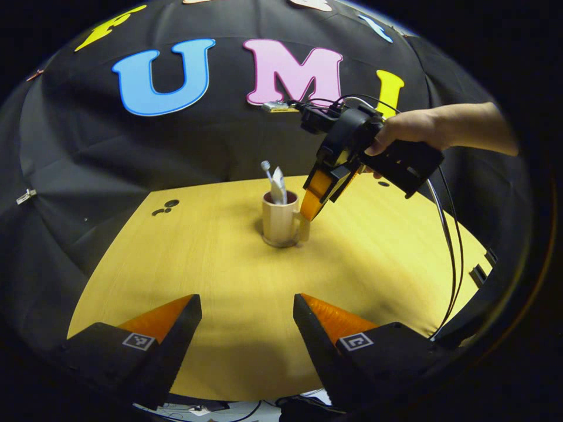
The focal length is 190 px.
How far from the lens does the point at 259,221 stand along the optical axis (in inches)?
18.74

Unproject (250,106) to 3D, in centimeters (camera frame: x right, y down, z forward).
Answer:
(-8.2, -37.6, 50.2)

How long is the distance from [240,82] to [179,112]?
216mm

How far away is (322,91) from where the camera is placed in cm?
52.2

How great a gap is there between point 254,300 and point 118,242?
0.41 m

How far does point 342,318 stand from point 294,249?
0.29 metres

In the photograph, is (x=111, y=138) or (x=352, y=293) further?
(x=111, y=138)

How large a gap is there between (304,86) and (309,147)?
0.27 m

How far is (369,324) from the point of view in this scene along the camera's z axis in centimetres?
9.0

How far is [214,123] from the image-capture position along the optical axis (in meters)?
0.51

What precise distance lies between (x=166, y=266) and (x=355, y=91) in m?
0.87

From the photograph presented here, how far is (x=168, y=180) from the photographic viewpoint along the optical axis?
59.1cm

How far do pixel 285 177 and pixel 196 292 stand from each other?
566 millimetres

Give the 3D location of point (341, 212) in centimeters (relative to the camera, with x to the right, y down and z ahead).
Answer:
(17.4, 0.4, 52.1)

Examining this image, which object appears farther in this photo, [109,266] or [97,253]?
[97,253]

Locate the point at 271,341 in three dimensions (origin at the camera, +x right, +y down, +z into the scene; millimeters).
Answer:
(-4, 214, 211)

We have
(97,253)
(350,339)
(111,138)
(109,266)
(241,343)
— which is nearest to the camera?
(350,339)

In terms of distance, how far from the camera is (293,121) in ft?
1.90

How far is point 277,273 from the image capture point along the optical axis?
335 millimetres

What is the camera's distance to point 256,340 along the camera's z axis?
21.2 centimetres

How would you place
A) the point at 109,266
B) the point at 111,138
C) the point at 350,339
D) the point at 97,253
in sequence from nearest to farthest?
the point at 350,339
the point at 109,266
the point at 111,138
the point at 97,253

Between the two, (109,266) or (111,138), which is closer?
(109,266)

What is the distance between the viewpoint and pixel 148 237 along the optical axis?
1.291 ft
